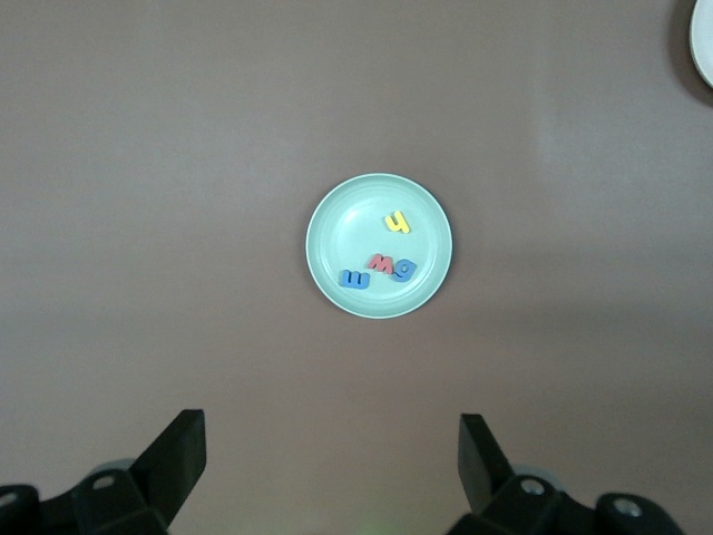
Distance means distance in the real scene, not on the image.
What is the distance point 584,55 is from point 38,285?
84.4 cm

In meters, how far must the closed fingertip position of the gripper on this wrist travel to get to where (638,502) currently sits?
0.100

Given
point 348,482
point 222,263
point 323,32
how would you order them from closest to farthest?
point 323,32 < point 222,263 < point 348,482

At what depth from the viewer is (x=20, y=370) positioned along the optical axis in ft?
2.206

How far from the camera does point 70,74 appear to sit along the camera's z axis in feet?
1.956

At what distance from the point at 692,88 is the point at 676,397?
432mm

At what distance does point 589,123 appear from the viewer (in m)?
0.576

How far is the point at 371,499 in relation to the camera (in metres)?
0.679

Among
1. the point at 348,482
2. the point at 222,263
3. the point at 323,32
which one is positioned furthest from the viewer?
the point at 348,482

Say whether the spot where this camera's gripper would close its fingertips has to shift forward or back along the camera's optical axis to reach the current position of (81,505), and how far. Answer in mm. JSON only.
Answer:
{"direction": "back", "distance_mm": 66}

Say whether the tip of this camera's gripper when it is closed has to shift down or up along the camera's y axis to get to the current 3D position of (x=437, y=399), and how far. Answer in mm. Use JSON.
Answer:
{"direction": "down", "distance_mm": 129}

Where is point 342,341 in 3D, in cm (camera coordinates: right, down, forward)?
(-2.6, 10.3, 64.0)

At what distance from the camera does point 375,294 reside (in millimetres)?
619

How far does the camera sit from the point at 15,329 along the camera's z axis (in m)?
0.661

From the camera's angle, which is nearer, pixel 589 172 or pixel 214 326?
pixel 589 172

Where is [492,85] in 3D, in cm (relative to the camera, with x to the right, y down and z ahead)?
(17.8, -25.0, 57.4)

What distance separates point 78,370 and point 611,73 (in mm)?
882

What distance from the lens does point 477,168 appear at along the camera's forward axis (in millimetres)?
592

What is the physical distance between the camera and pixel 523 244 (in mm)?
605

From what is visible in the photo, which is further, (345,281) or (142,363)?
(142,363)

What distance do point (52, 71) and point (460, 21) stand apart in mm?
564

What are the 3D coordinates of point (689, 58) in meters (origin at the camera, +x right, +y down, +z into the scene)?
(0.428, -0.278, 0.559)

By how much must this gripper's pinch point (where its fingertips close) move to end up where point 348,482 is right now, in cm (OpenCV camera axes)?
(-0.8, 26.7, 51.1)

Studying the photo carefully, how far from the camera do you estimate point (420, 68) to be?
57.5 cm

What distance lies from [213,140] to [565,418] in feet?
2.145

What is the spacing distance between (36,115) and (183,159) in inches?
8.62
